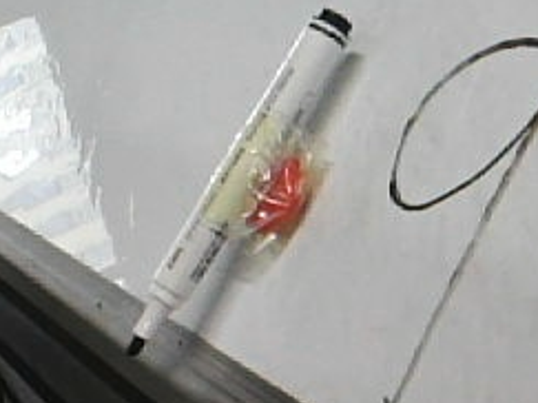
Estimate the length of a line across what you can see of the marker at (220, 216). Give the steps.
Actual size ≈ 14.5 cm
Endpoints: (137, 353), (343, 17)
Size in pixels = sqrt((343 - 137)^2 + (353 - 17)^2) = 394 px
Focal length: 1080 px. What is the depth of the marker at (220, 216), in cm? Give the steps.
Distance = focal length * actual size / size in pixels = 1080 * 14.5 / 394 = 39.7 cm
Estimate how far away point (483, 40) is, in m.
0.35
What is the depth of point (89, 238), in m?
0.49
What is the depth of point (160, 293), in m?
0.39
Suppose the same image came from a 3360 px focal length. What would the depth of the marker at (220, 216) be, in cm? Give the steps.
Distance = focal length * actual size / size in pixels = 3360 * 14.5 / 394 = 123.7 cm
